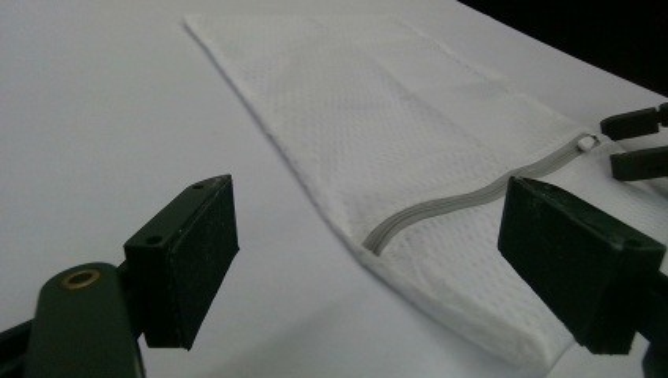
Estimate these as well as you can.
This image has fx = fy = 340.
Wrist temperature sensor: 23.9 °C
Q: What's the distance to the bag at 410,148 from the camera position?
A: 0.258 m
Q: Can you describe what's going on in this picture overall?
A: A white, textured fabric item with a grey zipper lies flat on a pale surface. The dark jaws of a gripper reach in from the left and right in the foreground, and another pair of dark gripper-like fingers is near the zipper's end at the right. The top right corner of the background is black.
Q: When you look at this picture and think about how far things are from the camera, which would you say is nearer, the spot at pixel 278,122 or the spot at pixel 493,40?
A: The spot at pixel 278,122
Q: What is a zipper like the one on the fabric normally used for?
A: It is used to open and close a fabric item such as a bag or cover.
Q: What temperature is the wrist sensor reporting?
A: The wrist sensor is reporting 23.9 °C.
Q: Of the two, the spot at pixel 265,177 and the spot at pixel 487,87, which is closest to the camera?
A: The spot at pixel 265,177
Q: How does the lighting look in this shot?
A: The lighting is rather dim and soft, making the white surfaces look greyish.
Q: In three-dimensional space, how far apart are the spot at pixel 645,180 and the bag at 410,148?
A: 0.207 m
